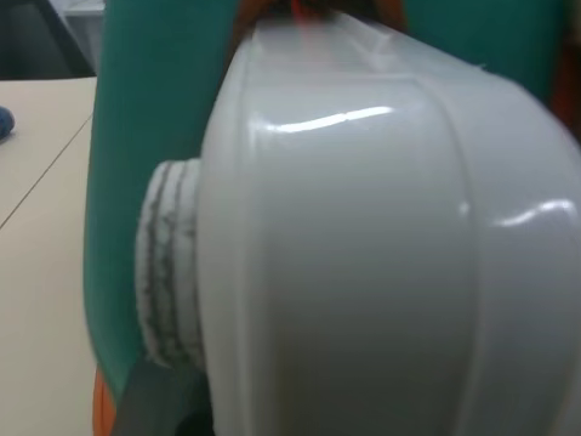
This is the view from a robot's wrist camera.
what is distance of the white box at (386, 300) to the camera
Approx. 0.051 m.
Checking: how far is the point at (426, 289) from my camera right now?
Approx. 0.051 m.
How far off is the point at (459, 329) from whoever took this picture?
Approx. 0.052 m.
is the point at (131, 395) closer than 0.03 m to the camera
No.
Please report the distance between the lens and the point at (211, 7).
Approx. 0.079 m.
